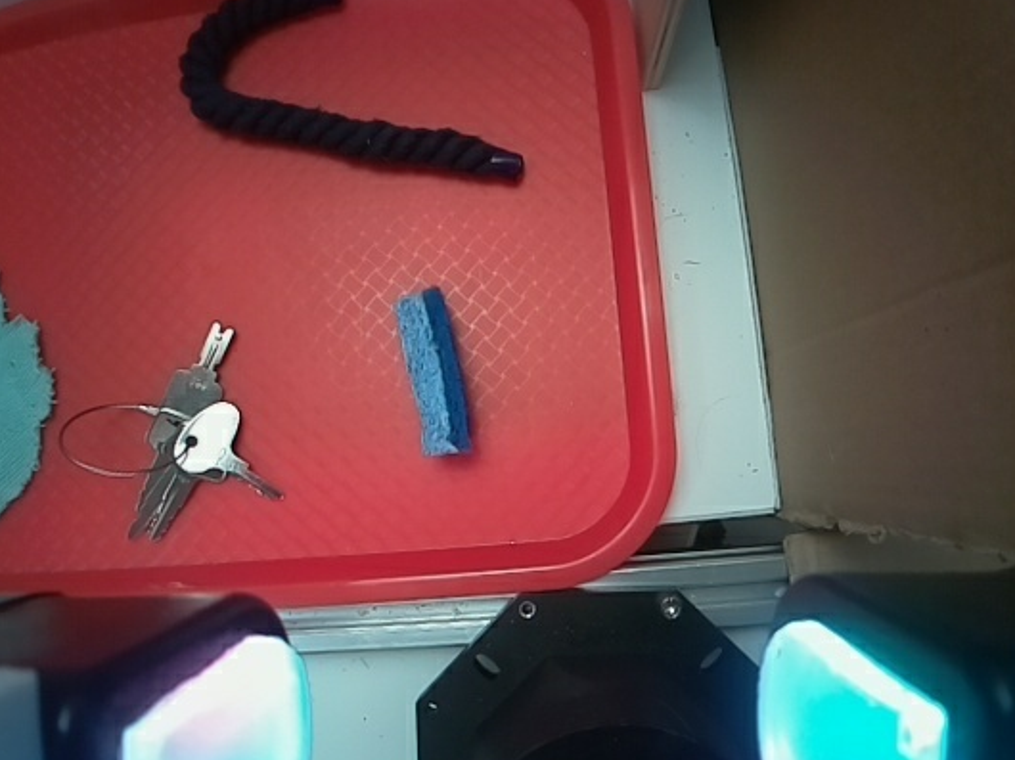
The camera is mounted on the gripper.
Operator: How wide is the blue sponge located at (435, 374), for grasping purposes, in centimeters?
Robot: 2cm
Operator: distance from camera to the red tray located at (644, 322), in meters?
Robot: 0.28m
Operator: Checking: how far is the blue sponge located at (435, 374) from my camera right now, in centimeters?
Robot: 27cm
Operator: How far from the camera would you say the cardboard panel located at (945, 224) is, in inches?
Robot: 6in
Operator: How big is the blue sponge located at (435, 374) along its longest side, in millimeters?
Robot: 73mm
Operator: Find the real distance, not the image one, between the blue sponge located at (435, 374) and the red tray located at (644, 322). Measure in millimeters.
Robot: 95mm
